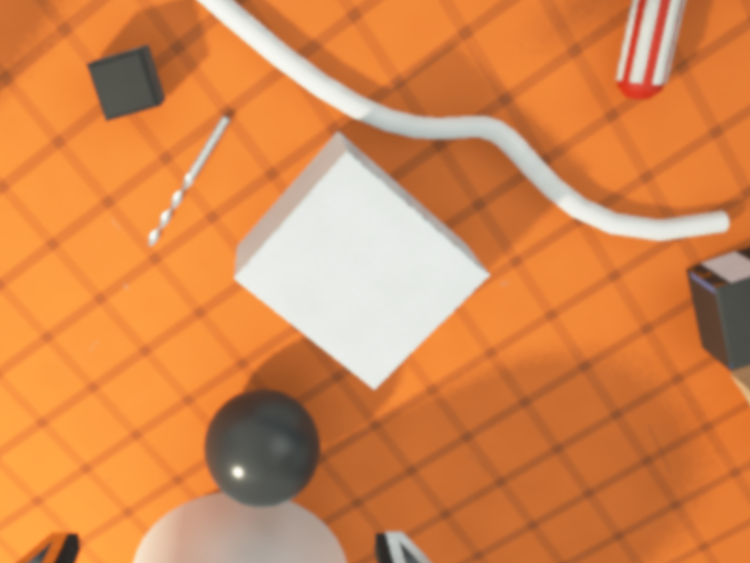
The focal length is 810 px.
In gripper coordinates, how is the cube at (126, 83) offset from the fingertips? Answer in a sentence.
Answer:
To land the fingertips on the cube at (126, 83), translate the gripper 3.3 centimeters left, 8.9 centimeters up and 9.4 centimeters forward.
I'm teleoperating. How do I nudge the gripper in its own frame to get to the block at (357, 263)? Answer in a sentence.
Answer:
Your fingertips get to the block at (357, 263) if you move the hand 3.5 centimeters right, 3.8 centimeters up and 8.1 centimeters forward.
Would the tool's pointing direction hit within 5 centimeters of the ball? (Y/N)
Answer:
Y
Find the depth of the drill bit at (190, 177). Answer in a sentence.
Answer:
Measured from the camera, the drill bit at (190, 177) is 26.1 centimeters away.
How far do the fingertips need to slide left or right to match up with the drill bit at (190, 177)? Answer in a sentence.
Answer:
The arm's lateral step to align the jaws with the drill bit at (190, 177) is 1.7 centimeters left.
